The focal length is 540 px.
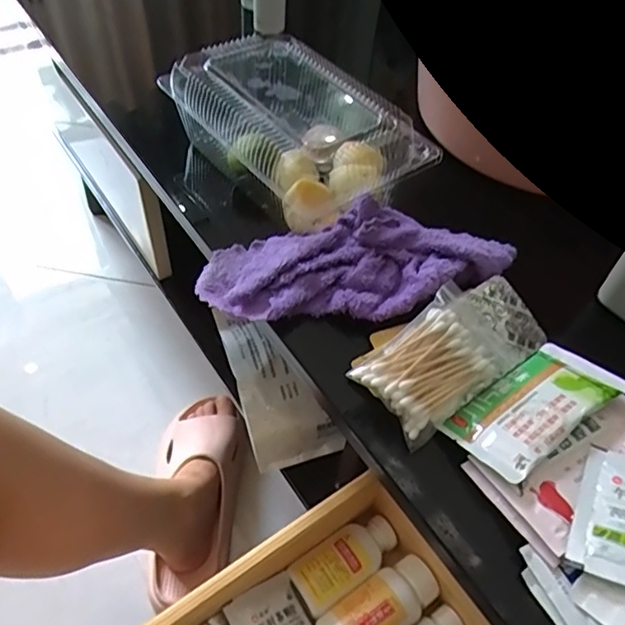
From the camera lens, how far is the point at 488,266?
390 millimetres

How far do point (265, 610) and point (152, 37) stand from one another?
2549 millimetres

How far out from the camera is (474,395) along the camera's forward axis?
1.157ft

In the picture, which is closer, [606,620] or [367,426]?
[606,620]

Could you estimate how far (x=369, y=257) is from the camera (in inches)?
15.40

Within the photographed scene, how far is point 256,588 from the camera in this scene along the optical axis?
16.20 inches

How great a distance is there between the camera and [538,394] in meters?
0.335

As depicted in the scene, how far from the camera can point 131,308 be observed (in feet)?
2.949

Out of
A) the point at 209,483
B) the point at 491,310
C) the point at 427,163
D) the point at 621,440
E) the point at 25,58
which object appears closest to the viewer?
the point at 621,440

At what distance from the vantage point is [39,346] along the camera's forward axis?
2.673 feet

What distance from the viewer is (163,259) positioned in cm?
65.2

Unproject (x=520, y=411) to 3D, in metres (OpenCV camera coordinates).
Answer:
(0.125, 0.060, 0.328)

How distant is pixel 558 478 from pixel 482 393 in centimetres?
6.8

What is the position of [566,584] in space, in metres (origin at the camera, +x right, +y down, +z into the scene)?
(0.130, 0.139, 0.279)

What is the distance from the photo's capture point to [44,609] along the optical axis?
0.580 metres

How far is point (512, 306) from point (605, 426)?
97 millimetres

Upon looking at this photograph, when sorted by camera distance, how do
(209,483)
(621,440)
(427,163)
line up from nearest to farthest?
1. (621,440)
2. (427,163)
3. (209,483)

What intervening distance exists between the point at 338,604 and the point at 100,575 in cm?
32.2

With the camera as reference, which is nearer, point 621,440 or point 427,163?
point 621,440

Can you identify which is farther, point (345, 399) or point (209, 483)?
point (209, 483)

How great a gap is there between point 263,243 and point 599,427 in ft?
0.845

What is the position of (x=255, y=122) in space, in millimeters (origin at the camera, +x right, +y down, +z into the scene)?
(-46, -152, 437)

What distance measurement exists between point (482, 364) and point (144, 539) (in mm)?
372
